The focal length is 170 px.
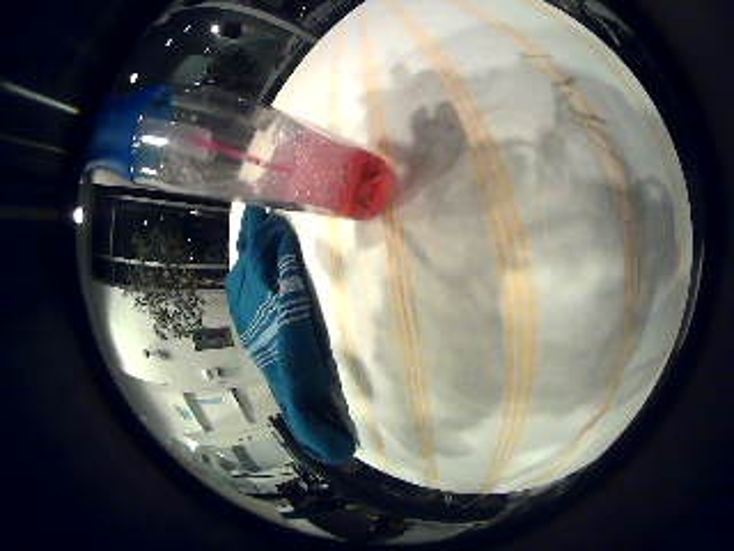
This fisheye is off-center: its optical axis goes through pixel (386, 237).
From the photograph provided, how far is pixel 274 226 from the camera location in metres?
0.187

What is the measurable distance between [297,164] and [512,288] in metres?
0.112

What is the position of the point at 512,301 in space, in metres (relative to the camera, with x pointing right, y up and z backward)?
(0.060, -0.036, -0.070)

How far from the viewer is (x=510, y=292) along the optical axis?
0.234ft

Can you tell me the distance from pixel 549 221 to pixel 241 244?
353 mm

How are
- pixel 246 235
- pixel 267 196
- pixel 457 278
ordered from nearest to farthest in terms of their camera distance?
pixel 267 196 → pixel 457 278 → pixel 246 235

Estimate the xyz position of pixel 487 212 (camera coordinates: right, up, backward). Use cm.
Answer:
(5.0, 0.9, -8.2)

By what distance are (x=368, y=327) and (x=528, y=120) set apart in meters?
0.173

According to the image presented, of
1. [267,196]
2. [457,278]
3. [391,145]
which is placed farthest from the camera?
[391,145]

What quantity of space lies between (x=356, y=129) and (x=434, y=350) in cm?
18.9

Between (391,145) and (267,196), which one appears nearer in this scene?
(267,196)

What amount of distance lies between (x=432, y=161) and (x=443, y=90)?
59 millimetres

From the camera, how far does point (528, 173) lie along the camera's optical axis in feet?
0.230

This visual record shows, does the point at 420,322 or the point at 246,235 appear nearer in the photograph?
the point at 420,322

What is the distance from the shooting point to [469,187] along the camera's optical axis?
8.9 centimetres

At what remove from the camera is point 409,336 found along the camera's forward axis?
0.100 m

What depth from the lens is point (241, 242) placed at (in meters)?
0.226

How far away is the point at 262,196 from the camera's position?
0.061 meters

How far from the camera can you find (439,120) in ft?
0.333

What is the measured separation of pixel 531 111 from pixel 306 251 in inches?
8.98

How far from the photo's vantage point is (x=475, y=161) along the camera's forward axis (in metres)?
0.087

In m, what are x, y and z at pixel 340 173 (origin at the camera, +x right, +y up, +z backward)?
(-0.024, 0.026, -0.077)

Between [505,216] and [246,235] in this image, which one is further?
[246,235]
